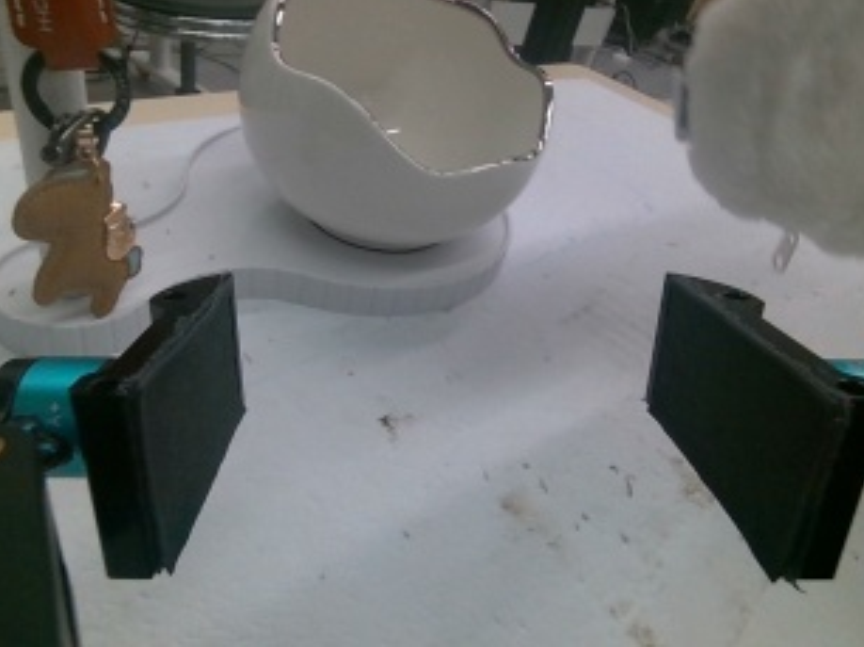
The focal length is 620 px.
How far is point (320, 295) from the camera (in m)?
0.260
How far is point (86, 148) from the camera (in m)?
0.185
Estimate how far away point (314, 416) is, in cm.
21.6
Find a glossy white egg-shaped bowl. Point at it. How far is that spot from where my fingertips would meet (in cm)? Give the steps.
Where the fingertips would meet: pixel (445, 348), depth ≈ 11.4 cm
Glossy white egg-shaped bowl: pixel (393, 103), depth ≈ 31.9 cm
Ahead = object depth − fingertip depth = 31.9 − 11.4 = 20.5 cm
Right of the fingertips ≈ -0.9 cm
Down from the fingertips ≈ -11.4 cm
Straight-line distance = √(ahead² + right² + down²) = √(20.5² + (-0.9)² + (-11.4)²) = 23.5 cm
